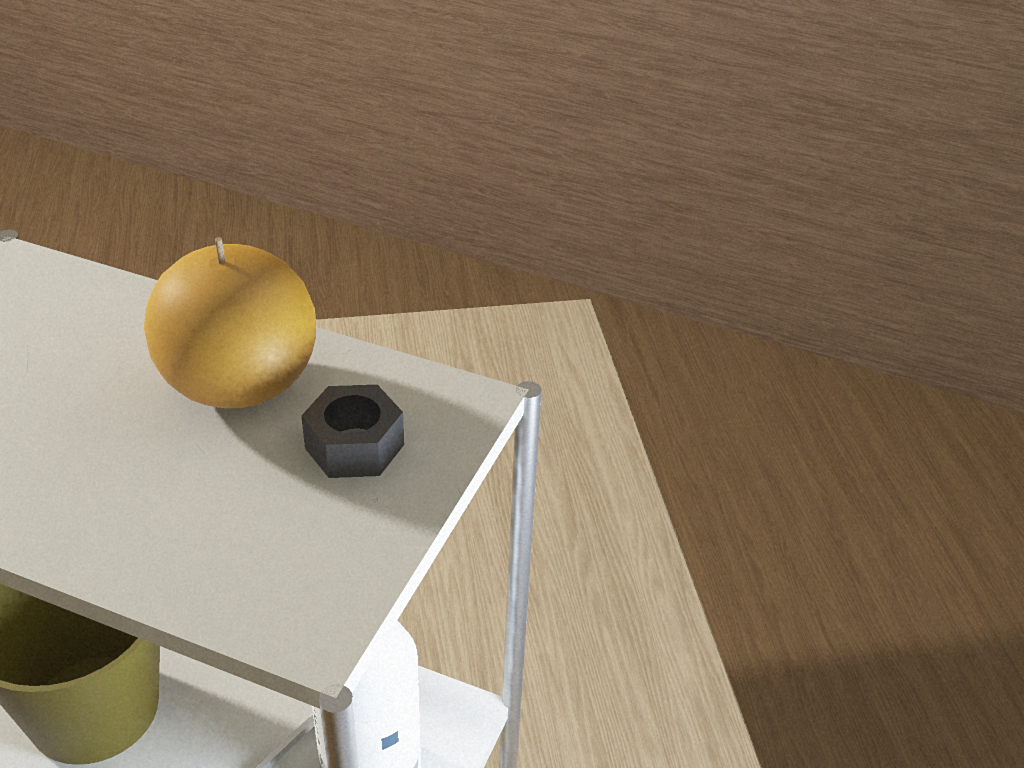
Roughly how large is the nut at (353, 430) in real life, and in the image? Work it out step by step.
True span: about 3.6 cm
Opposite edges: (303, 433), (403, 429)
Apparent span = sqrt((403 - 303)^2 + (433 - 429)^2) = 100 px
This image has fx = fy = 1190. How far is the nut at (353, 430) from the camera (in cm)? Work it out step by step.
Depth = focal length * true span / apparent span = 1190 * 3.6 / 100 = 42.8 cm
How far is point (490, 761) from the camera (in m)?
1.072
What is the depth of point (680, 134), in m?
2.624
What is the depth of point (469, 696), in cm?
61.5
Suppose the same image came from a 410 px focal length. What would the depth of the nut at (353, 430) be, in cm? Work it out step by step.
Depth = focal length * true span / apparent span = 410 * 3.6 / 100 = 14.8 cm
